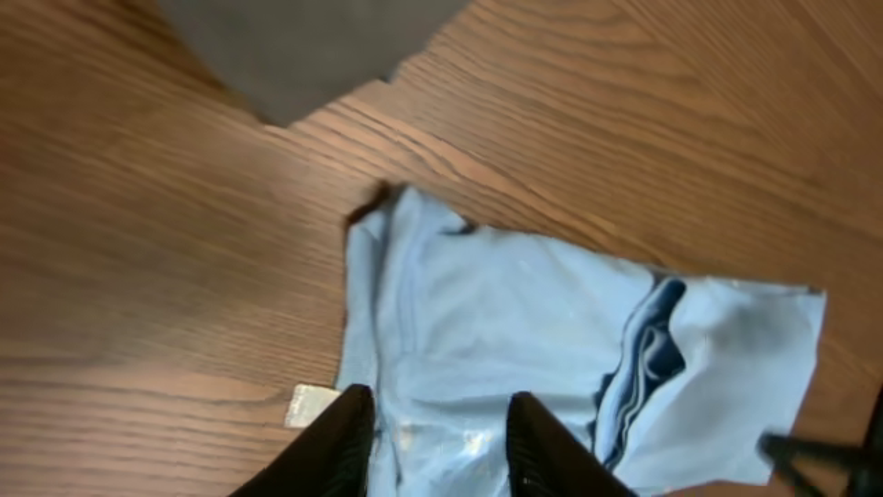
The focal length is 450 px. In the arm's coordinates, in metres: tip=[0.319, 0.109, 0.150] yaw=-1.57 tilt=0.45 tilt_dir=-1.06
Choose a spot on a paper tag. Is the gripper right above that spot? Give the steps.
Paper tag: pixel (313, 398)
Where the gripper would land: (325, 244)
Error right in the picture ≈ -0.011 m
Error up in the picture ≈ -0.091 m
Picture right, in the arm's axes = (cos(yaw), sin(yaw)) = (cos(-1.57), sin(-1.57)) = (0.001, -1.000)
Picture up, in the arm's axes = (-sin(yaw), cos(yaw)) = (1.000, 0.001)
Move = error right × picture right + error up × picture up = -0.011 × (0.001, -1.000) + (-0.091) × (1.000, 0.001) = (-0.091, 0.011) m
Target = tip + move = (0.319, 0.109) + (-0.091, 0.011) = (0.228, 0.120) m
Length of the move = √((-0.091)² + 0.011²) = 0.092 m
Lined up (within 0.02 m)? 0.092 ≥ 0.02, so no
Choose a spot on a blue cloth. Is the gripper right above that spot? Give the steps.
Blue cloth: pixel (664, 358)
Where the gripper would land: (325, 244)
Error right in the picture ≈ 0.256 m
Error up in the picture ≈ -0.111 m
Picture right, in the arm's axes = (cos(yaw), sin(yaw)) = (cos(-1.57), sin(-1.57)) = (0.001, -1.000)
Picture up, in the arm's axes = (-sin(yaw), cos(yaw)) = (1.000, 0.001)
Move = error right × picture right + error up × picture up = 0.256 × (0.001, -1.000) + (-0.111) × (1.000, 0.001) = (-0.111, -0.256) m
Target = tip + move = (0.319, 0.109) + (-0.111, -0.256) = (0.208, -0.147) m
Length of the move = √((-0.111)² + (-0.256)²) = 0.279 m
Lined up (within 0.02 m)? 0.279 ≥ 0.02, so no
